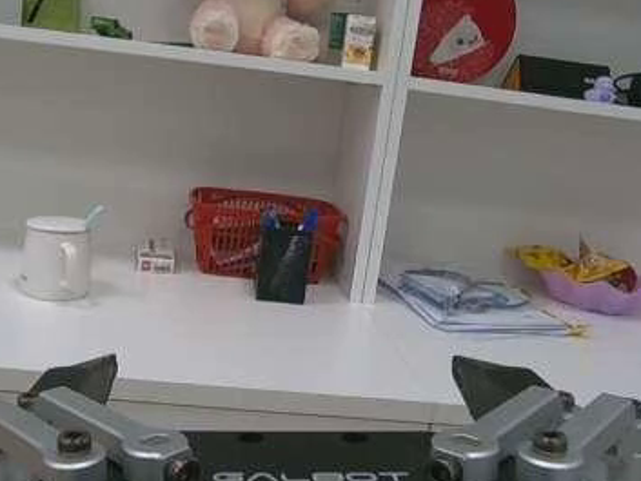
Prompt: How far back from the lens is the red basket @ (226, 235)? Use a full sentence.
Response: From the lens, the red basket @ (226, 235) is about 43.4 inches away.

Prompt: What's the distance between the white mug @ (57, 258) and the red basket @ (226, 235)? Use a full sentence.
Response: The segment joining the white mug @ (57, 258) and the red basket @ (226, 235) has a length of 11.6 inches.

Prompt: If you measured from the camera, how much farther would the black pen holder @ (282, 262) be than the white mug @ (57, 258)? Use a full sentence.
Response: The depth of the black pen holder @ (282, 262) minus the depth of the white mug @ (57, 258) comes out to 5.8 inches.

Prompt: In this picture, how far from the camera is the spot at (215, 13)? Use a full sentence.
Response: From where the picture was taken, the spot at (215, 13) is about 38.7 inches away.

Prompt: Looking at this photo, is the spot at (594, 365) or the spot at (129, 127) farther from where the picture was taken? Use a full sentence.
Response: Looking at the spot at (594, 365) and the spot at (129, 127), the one further back is the spot at (129, 127).

